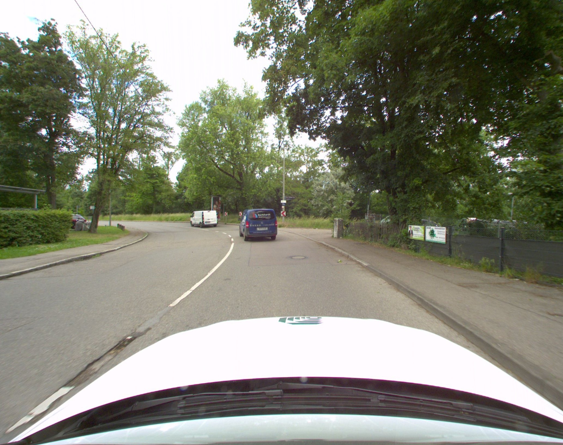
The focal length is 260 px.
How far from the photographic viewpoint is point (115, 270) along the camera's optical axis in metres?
8.12

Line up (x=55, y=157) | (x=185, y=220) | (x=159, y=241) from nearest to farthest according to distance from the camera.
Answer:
1. (x=159, y=241)
2. (x=55, y=157)
3. (x=185, y=220)

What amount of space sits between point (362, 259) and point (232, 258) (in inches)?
174

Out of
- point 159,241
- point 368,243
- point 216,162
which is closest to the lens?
point 368,243

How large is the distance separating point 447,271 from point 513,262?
1401mm

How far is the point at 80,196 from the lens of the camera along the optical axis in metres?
78.1

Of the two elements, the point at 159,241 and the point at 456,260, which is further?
the point at 159,241

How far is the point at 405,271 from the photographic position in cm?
588

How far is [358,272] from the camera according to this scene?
6.38 metres

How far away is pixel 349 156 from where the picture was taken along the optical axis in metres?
12.7

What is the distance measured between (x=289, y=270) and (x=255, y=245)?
616 centimetres

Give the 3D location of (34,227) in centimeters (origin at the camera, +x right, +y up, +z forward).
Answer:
(-1185, -24, 1344)

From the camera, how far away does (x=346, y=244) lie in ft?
36.4

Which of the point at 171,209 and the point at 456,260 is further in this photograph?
the point at 171,209

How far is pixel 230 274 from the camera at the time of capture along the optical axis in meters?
6.77

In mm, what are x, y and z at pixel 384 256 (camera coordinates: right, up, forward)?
(3279, -1045, 8163)

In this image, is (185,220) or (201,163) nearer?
(201,163)

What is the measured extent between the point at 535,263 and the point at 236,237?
48.6ft

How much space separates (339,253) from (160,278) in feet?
19.1

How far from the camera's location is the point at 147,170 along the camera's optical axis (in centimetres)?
5867

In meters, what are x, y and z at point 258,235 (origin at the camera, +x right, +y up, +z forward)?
(-1.20, -0.67, 14.59)

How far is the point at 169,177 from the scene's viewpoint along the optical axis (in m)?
69.2

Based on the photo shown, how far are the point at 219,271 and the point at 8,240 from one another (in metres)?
11.9
